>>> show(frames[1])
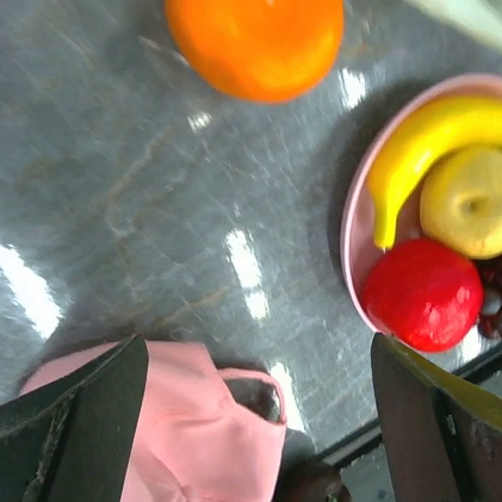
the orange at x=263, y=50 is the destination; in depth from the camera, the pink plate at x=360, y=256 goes closer
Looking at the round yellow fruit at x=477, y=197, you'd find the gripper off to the left in this shot.
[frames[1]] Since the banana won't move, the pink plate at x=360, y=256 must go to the right in the image to meet it.
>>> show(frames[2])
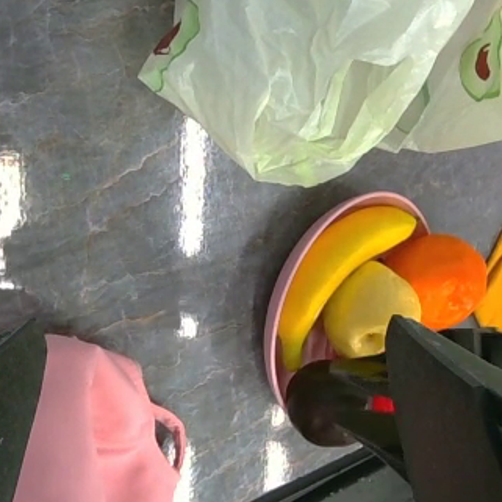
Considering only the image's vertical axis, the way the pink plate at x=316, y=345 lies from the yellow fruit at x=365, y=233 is down.
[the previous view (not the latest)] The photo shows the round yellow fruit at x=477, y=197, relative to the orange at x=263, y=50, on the right.
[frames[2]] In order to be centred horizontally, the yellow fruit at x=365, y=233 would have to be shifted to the left.
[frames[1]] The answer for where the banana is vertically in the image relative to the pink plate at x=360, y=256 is up.
